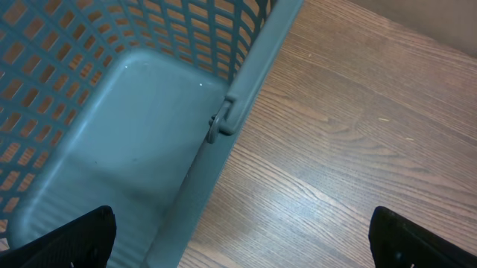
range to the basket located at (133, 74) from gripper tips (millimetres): 397
